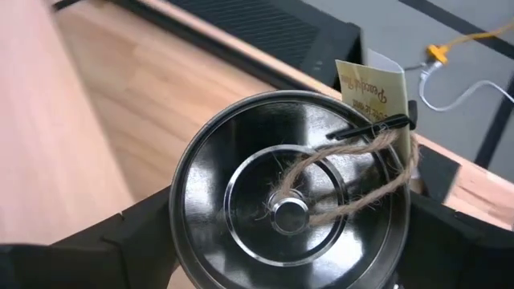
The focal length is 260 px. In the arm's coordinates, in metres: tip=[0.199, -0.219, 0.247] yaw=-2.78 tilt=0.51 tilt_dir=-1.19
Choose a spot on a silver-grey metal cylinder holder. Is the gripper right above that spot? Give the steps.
Silver-grey metal cylinder holder: pixel (283, 202)
Where the gripper would land: (280, 190)
Error right in the image ≈ -0.001 m
Error up in the image ≈ -0.004 m
Image right, in the arm's axes = (cos(yaw), sin(yaw)) = (cos(-2.78), sin(-2.78)) = (-0.935, -0.354)
Image up, in the arm's axes = (-sin(yaw), cos(yaw)) = (0.354, -0.935)
Move = error right * image right + error up * image up = -0.001 * (-0.935, -0.354) + (-0.004) * (0.354, -0.935) = (0.000, 0.004) m
Target = tip + move = (0.199, -0.219) + (0.000, 0.004) = (0.199, -0.215) m
Length of the move = sqrt(0.000^2 + 0.004^2) = 0.004 m
Lined up (within 0.02 m)? 0.004 < 0.02, so yes
